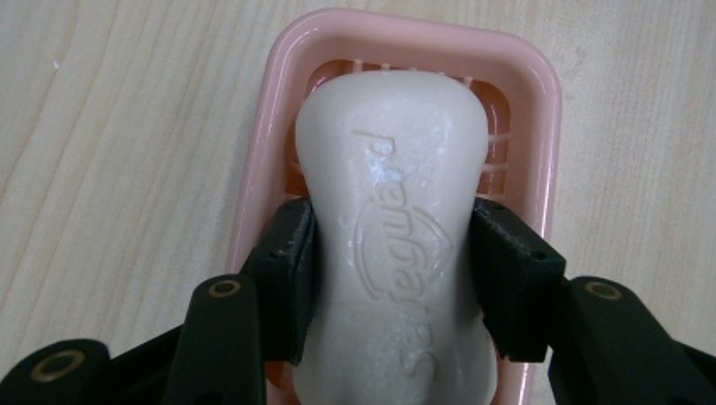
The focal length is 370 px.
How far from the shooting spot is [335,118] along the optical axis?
7.7cm

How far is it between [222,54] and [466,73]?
8.9cm

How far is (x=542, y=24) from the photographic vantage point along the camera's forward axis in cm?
13.8

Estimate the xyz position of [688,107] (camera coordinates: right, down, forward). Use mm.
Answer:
(122, -36, 135)

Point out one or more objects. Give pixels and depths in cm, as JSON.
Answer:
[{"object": "pink soap dish", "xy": [531, 102], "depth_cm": 10.3}]

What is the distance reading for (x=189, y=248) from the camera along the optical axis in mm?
130

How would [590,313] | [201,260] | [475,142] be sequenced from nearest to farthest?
[590,313] → [475,142] → [201,260]

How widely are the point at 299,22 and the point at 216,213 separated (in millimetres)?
70

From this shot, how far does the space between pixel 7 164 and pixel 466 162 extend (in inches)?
6.30

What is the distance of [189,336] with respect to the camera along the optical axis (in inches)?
2.19

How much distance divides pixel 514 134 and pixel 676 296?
0.09 m

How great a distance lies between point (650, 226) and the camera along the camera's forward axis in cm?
13.1

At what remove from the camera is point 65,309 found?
127 millimetres

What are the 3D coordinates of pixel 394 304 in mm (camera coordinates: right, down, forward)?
(7, 20, 71)

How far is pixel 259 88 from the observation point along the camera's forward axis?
13.6 cm

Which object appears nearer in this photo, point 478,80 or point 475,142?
point 475,142

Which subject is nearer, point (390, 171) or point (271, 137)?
point (390, 171)

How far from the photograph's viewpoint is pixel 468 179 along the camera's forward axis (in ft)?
0.26
